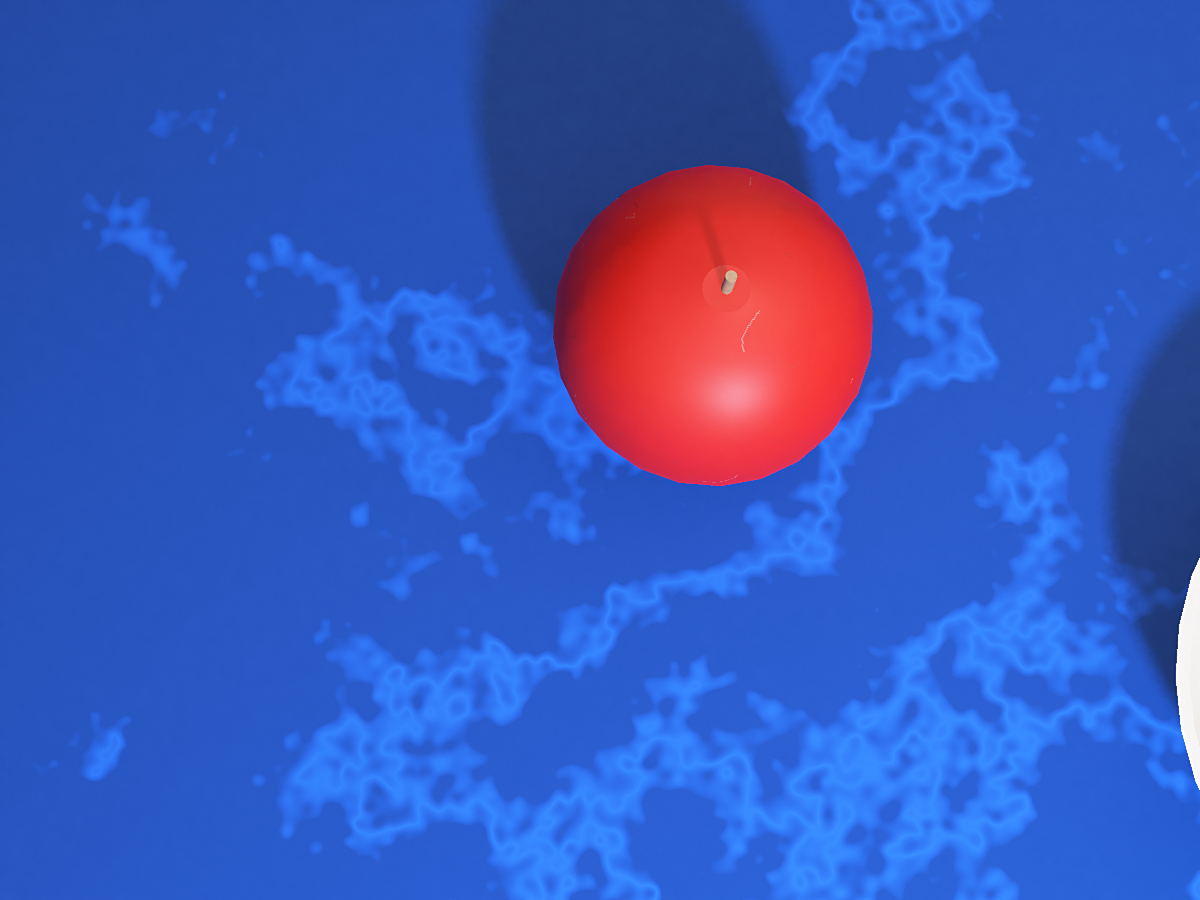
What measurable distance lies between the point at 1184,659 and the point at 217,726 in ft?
0.731

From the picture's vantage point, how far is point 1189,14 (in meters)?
0.552

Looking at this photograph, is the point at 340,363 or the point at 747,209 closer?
the point at 747,209

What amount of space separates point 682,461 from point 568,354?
35mm

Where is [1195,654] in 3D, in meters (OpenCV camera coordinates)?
(0.136, 0.047, 0.494)

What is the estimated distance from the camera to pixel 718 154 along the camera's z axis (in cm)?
54.0

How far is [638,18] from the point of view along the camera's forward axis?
0.546 metres

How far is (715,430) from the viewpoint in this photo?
47.1 centimetres

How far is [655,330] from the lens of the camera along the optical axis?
1.526 feet

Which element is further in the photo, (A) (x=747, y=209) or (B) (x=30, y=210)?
(B) (x=30, y=210)

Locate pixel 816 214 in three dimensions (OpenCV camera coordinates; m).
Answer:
(0.048, -0.052, 0.481)

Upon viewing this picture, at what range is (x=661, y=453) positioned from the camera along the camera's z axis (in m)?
0.479

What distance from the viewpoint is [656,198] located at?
478 millimetres

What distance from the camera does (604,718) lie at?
0.514 metres

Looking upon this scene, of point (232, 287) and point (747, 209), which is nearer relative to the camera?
point (747, 209)

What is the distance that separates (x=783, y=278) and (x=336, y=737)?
15.2 centimetres

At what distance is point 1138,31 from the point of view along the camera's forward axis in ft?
1.807

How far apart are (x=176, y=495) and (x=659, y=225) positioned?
0.452 feet

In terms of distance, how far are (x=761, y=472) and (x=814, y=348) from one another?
0.112 feet

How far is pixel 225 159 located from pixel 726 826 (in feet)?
0.667

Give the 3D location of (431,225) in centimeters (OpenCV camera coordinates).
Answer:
(-4.2, -5.5, 53.4)
